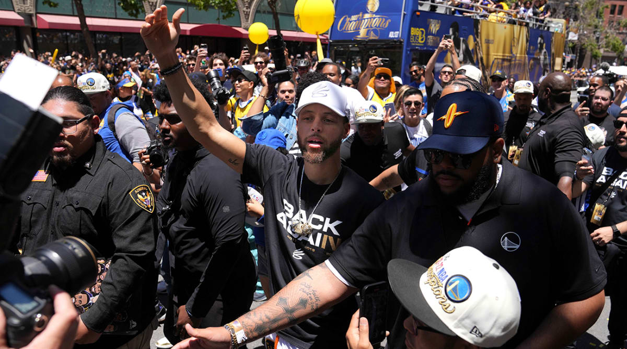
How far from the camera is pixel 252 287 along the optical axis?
3406 mm

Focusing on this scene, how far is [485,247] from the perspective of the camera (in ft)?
6.07

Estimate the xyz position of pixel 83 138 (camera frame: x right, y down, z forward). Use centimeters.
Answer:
(-126, -20, 256)

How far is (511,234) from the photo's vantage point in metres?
1.85

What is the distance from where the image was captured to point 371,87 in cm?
845

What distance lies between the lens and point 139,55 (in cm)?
2123

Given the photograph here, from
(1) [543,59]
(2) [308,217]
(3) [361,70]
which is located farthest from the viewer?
(1) [543,59]

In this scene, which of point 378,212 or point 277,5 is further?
point 277,5

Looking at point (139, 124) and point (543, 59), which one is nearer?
point (139, 124)

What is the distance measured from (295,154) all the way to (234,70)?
346 centimetres

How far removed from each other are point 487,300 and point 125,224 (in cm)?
187

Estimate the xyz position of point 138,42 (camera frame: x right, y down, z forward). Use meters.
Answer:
(-10.85, -8.23, 28.89)

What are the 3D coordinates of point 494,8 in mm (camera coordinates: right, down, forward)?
(5959, -5478, 15312)

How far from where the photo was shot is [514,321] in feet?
4.82

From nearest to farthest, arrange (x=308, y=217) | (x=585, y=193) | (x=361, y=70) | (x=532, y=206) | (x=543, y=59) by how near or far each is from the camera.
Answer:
(x=532, y=206)
(x=308, y=217)
(x=585, y=193)
(x=361, y=70)
(x=543, y=59)

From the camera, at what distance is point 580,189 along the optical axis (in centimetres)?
437

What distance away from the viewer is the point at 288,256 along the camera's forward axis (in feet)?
8.24

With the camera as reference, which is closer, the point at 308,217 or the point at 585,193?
the point at 308,217

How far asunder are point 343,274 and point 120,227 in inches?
48.4

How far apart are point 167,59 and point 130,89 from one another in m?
5.33

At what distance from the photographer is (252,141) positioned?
6105 millimetres

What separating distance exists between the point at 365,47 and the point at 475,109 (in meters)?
10.5

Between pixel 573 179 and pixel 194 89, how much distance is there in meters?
3.48
